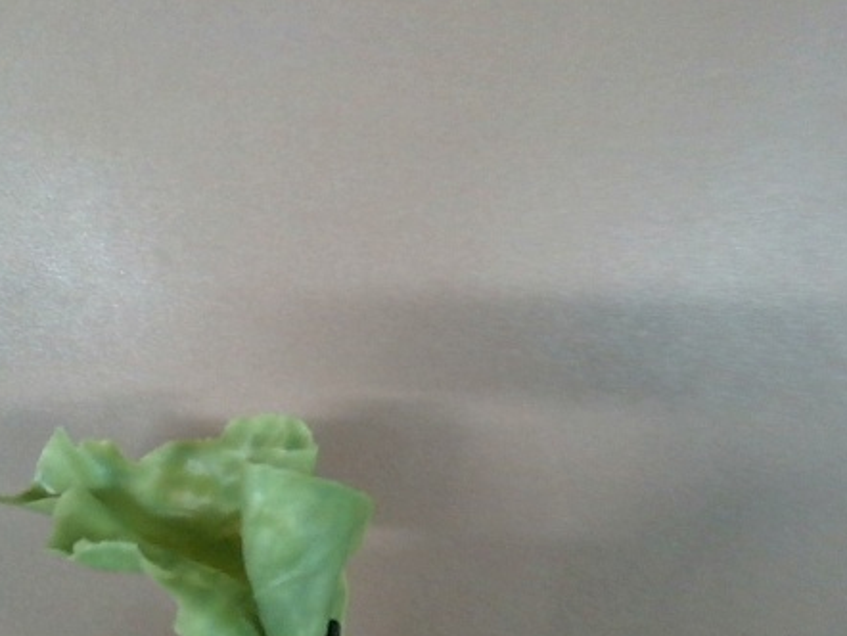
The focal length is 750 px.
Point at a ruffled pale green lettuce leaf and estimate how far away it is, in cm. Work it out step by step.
Pixel: (204, 533)
Opposite edges: (159, 582), (280, 416)
Size in pixels = √((280 − 159)² + (582 − 416)²) = 205 px
Actual size ≈ 4.0 cm
Distance from the camera = focal length × actual size / size in pixels = 750 × 4.0 / 205 = 14.6 cm
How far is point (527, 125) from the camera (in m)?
0.214
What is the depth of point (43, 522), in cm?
22.4
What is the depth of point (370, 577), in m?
0.230
